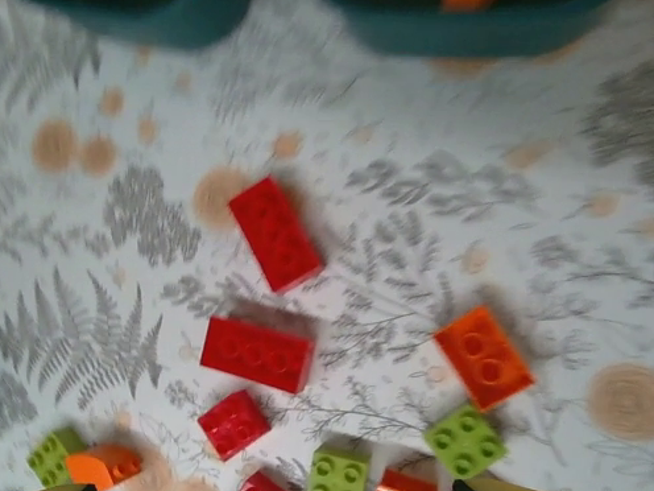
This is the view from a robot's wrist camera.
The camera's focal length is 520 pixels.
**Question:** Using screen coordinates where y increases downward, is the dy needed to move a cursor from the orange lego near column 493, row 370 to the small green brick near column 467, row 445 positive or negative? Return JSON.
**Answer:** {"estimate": "positive"}

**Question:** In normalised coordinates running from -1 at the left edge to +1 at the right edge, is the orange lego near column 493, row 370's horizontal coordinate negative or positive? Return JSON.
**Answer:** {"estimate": "positive"}

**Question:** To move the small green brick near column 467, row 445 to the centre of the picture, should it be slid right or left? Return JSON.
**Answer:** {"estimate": "left"}

